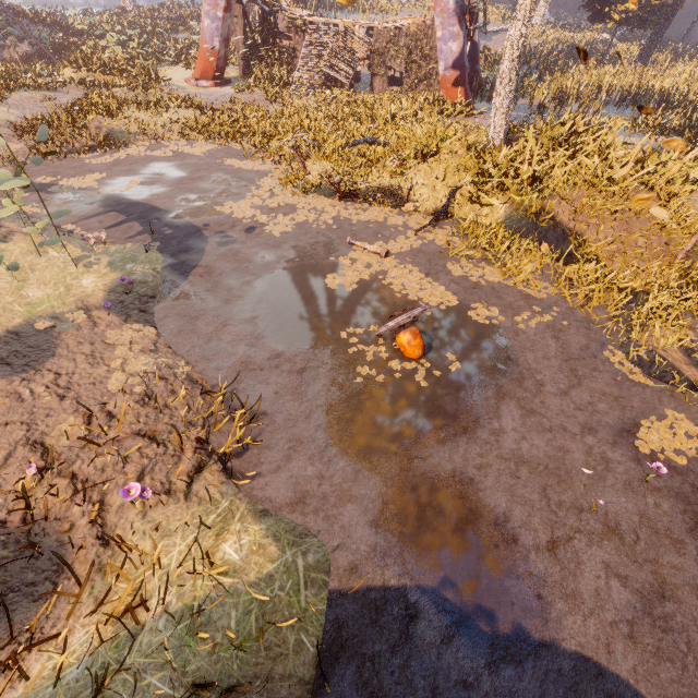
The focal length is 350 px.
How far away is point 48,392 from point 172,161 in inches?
419

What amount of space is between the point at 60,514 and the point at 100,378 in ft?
6.39

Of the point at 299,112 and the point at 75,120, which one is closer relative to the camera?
the point at 75,120

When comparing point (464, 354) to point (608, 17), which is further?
point (608, 17)

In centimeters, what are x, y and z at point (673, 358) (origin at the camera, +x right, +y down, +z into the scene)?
(577, 16, 620)

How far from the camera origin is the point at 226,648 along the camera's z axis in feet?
9.48

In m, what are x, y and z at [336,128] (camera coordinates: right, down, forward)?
(-0.53, -9.37, 14.80)

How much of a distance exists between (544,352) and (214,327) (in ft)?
19.6

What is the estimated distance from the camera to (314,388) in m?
5.42

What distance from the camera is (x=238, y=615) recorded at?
3.09m

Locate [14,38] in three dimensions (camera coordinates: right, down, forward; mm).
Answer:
(-24065, -22338, 25125)

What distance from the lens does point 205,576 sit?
3.29 m

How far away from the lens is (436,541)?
395 cm

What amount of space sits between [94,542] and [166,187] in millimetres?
10435

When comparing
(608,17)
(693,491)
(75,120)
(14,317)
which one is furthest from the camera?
(608,17)

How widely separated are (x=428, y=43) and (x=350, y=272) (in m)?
18.8

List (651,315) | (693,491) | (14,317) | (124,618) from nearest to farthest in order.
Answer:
(124,618) < (693,491) < (14,317) < (651,315)

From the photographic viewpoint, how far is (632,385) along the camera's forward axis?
230 inches

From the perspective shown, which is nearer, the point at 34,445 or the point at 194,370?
the point at 34,445

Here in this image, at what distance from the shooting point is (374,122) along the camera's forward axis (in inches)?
595

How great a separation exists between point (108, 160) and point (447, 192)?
37.8 feet

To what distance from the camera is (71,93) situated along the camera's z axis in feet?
55.3

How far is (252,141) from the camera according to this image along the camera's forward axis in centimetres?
1450
